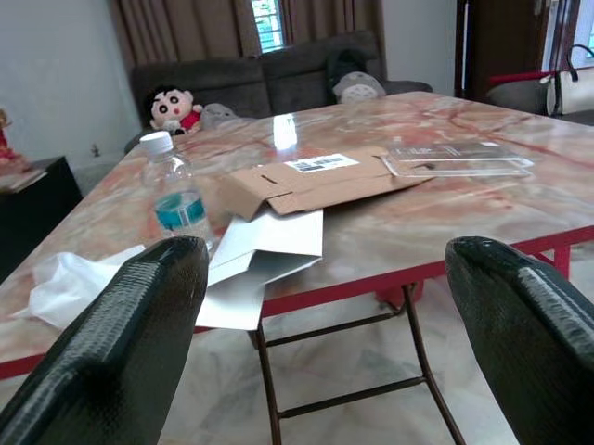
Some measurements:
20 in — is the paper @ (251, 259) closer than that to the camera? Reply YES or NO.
YES
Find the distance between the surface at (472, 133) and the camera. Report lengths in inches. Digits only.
27.3
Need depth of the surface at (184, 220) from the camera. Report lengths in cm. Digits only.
39.8
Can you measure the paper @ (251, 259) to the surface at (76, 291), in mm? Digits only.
173
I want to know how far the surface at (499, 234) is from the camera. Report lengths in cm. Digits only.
37.5
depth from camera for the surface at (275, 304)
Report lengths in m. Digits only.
0.339
